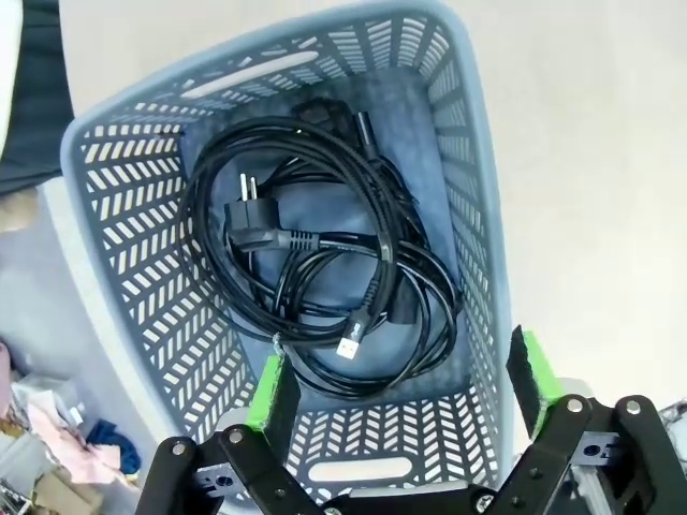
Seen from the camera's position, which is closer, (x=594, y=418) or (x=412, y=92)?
(x=594, y=418)

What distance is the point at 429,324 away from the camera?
28.6 centimetres

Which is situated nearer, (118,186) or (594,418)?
(594,418)

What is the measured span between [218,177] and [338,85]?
4.71 inches

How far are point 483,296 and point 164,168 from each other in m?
0.243

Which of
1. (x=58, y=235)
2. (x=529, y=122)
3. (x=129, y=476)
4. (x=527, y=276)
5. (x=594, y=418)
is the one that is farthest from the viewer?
(x=129, y=476)

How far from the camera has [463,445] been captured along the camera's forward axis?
0.915ft

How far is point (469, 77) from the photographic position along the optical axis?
0.144m

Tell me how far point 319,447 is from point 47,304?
2015 millimetres

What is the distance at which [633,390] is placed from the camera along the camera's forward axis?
319mm

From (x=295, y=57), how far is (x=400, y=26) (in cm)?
5.8

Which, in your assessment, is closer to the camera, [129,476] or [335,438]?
[335,438]

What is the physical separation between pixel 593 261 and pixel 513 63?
0.569ft

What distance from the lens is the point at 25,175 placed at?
38.9 centimetres

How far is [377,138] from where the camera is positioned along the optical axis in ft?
0.894

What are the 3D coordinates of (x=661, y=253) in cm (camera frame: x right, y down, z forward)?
(28.8, -0.9, 27.1)

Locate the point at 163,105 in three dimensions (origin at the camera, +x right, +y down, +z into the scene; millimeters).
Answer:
(-108, -94, 202)

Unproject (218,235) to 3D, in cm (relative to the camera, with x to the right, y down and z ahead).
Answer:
(-10.4, -2.3, 30.9)

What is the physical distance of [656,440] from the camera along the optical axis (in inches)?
2.66

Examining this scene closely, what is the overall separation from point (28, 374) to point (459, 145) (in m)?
2.802

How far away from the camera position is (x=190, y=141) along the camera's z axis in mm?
291

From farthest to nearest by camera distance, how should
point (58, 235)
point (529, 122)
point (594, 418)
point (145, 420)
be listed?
point (145, 420) > point (58, 235) > point (529, 122) > point (594, 418)

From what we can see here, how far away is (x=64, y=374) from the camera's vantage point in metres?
1.791
